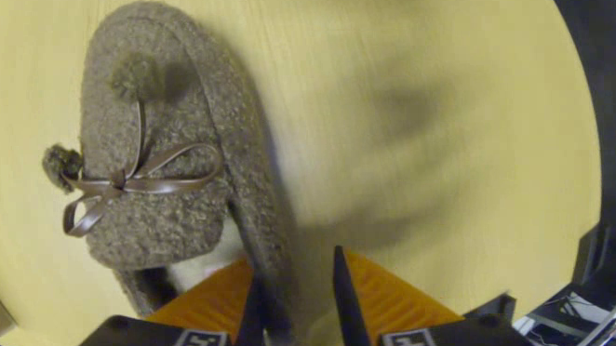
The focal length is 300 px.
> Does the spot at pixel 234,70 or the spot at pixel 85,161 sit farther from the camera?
the spot at pixel 234,70
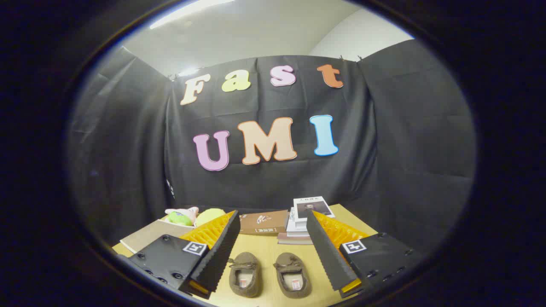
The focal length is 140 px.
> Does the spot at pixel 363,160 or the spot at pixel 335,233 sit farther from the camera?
the spot at pixel 363,160
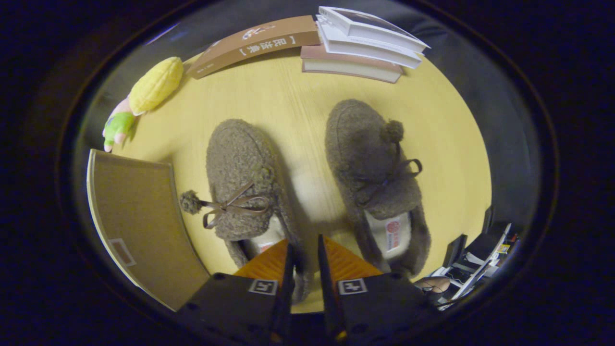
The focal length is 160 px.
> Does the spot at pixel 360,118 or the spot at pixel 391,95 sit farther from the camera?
the spot at pixel 391,95
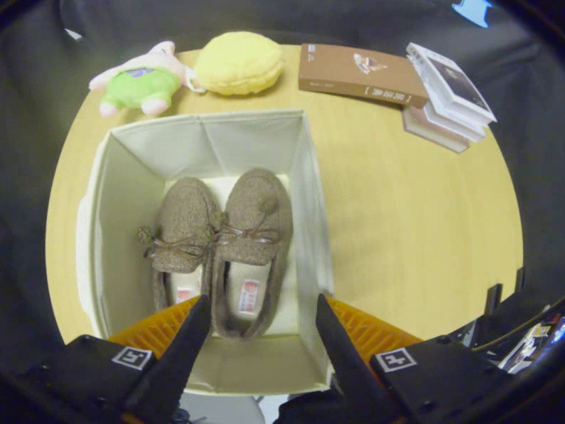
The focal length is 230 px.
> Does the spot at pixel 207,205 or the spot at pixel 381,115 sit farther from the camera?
the spot at pixel 381,115
